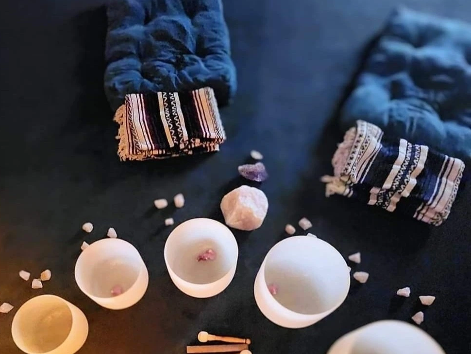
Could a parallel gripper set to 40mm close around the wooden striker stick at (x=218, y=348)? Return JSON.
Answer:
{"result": true}
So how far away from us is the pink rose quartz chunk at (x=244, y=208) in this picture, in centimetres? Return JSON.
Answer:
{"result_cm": 226.9}
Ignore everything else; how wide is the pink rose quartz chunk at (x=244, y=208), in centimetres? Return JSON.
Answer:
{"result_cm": 14.4}
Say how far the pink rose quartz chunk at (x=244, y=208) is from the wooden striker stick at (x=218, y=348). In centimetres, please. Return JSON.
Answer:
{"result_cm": 43.6}
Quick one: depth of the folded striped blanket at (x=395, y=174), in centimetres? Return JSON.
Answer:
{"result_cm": 227.6}
